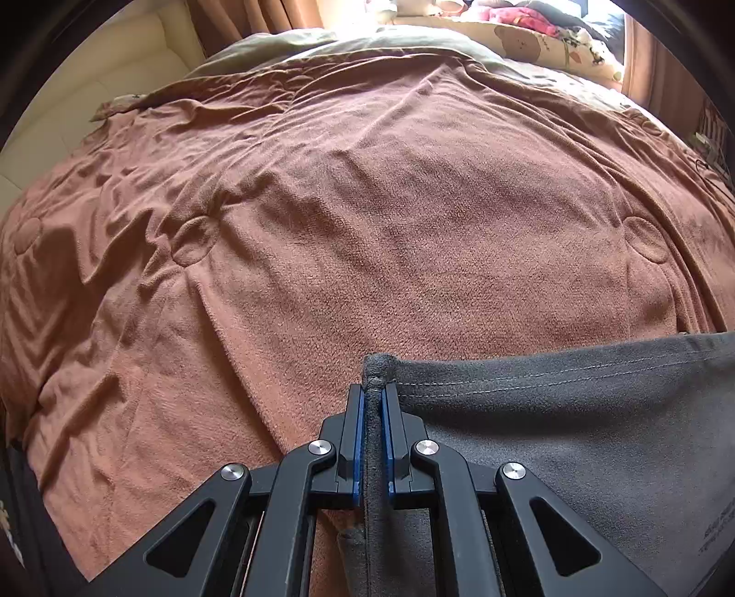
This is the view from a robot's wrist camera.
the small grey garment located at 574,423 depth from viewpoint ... 10 cm
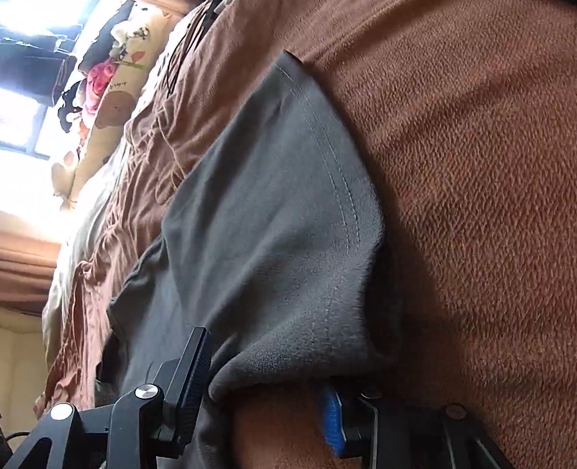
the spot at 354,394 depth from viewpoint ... 8 cm
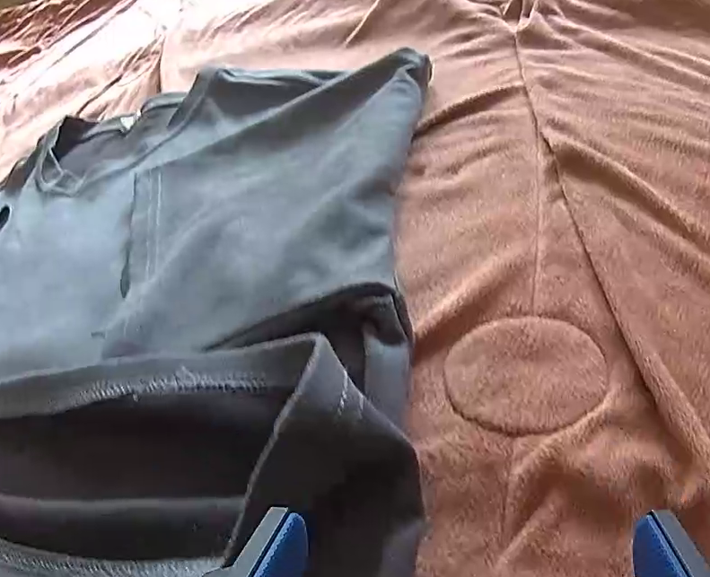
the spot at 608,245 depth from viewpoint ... 24 cm
